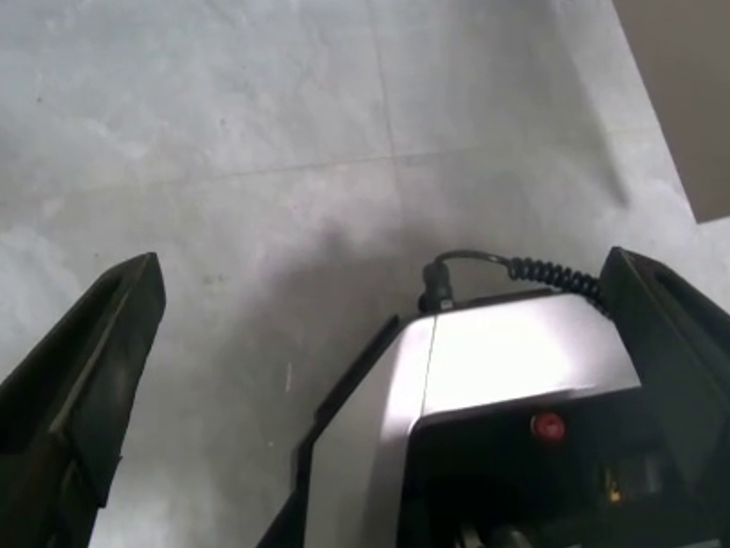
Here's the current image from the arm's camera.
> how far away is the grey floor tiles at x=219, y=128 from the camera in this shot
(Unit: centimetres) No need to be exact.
79 cm from the camera.
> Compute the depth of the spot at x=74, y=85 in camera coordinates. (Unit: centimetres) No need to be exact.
Maybe 76 cm.
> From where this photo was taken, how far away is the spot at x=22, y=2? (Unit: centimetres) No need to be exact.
76 cm or so.
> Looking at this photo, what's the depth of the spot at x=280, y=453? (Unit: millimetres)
Approximately 758 mm.
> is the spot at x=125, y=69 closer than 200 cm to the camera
yes
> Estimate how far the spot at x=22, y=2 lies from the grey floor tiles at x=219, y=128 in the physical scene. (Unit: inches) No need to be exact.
Just about 12 in.
